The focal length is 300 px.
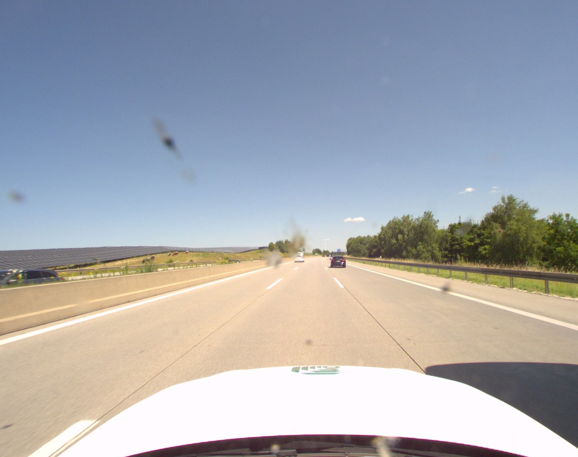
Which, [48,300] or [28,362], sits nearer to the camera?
[28,362]

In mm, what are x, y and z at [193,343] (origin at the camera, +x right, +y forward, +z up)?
(-1611, 5149, -1963)

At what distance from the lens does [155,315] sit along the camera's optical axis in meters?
7.78

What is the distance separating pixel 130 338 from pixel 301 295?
251 inches

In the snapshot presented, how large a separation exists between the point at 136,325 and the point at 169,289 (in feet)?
22.5

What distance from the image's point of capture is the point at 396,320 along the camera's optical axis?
6492 mm

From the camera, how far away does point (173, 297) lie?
37.1 ft

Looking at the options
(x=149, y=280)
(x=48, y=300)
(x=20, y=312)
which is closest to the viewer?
(x=20, y=312)

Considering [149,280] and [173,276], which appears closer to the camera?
[149,280]

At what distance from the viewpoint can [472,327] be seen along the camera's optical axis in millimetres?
5578

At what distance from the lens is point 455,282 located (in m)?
14.7

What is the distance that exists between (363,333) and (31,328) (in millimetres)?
7159

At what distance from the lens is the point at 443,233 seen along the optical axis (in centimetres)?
6248

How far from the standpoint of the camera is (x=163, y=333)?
6.10m

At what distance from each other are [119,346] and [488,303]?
941 centimetres

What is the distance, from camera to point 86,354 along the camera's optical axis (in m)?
4.88

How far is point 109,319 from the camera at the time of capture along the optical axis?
7.58 metres

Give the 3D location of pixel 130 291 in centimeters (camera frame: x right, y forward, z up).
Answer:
(-547, 1079, -220)

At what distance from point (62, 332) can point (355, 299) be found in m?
7.74

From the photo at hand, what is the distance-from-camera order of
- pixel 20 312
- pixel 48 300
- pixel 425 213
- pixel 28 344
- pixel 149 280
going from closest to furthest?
pixel 28 344
pixel 20 312
pixel 48 300
pixel 149 280
pixel 425 213

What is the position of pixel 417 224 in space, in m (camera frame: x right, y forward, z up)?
(28.99, 65.11, 0.91)

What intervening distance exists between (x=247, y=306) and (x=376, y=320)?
4089 mm

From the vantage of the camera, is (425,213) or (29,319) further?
(425,213)
